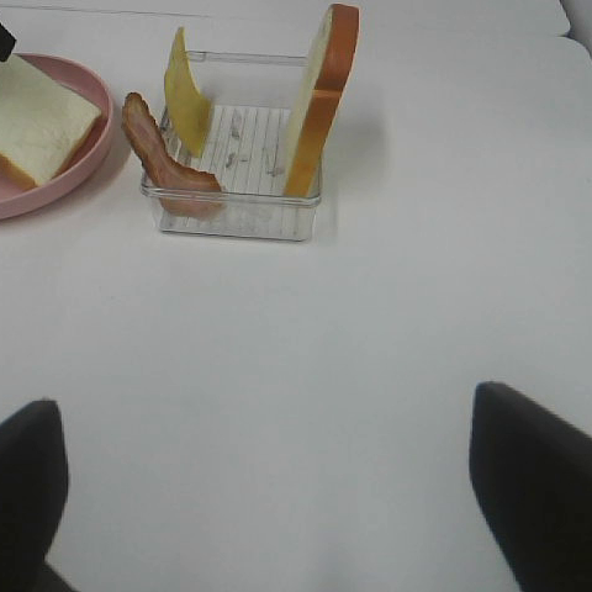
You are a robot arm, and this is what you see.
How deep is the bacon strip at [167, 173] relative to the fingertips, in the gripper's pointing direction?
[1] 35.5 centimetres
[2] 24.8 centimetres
1
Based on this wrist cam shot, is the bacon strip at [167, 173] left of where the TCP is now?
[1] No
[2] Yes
2
